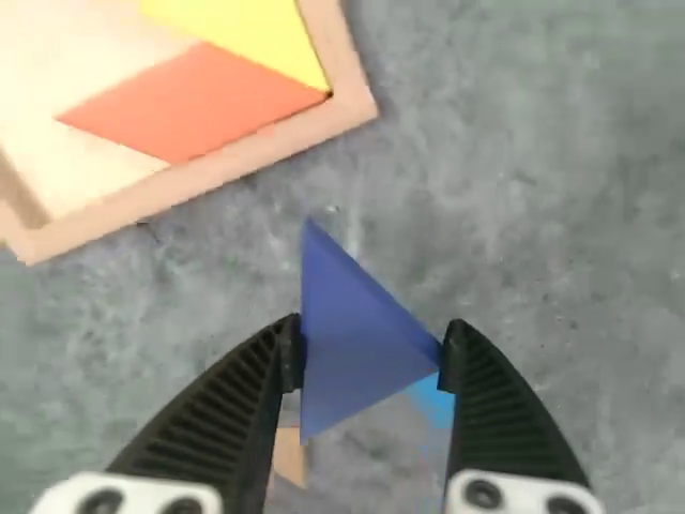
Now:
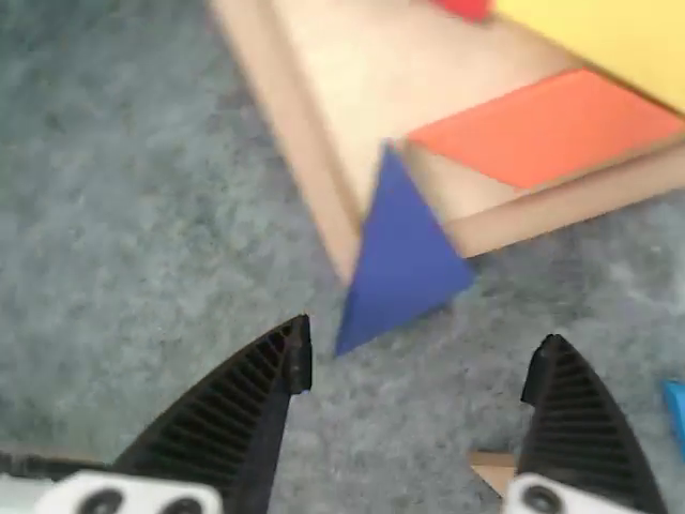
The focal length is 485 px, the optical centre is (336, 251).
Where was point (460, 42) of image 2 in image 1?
[81, 24]
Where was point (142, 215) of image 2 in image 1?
out of view
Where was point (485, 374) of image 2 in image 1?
[213, 343]
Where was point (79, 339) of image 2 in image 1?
out of view
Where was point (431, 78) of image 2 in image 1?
[65, 60]
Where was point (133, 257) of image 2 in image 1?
out of view
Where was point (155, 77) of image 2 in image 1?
out of view
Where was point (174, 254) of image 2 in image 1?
out of view
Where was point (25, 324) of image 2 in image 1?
out of view
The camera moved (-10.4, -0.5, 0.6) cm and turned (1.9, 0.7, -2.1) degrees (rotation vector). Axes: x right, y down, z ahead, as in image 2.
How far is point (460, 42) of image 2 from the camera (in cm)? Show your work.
In image 1: (81, 24)
Lens distortion: small
With the camera's turn undone = (81, 24) rotated by (-1.9, -0.7, 2.1) degrees = (85, 33)
Parallax in x = 85 − 460 = -375 px
Pixels from centre = 85 − 336 = -251 px
Depth = (focal length × move right − pixels from centre × move ahead) ÷ parallax = (485 × (-10.4) − (-251) × 0.6) ÷ (-375) = (-5044 − (-150.6)) ÷ (-375) = -4893.4 ÷ (-375) = 13.0 cm
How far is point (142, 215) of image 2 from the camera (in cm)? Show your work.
In image 1: out of view, so can't triangulate
Depth ≈ 15.2 cm
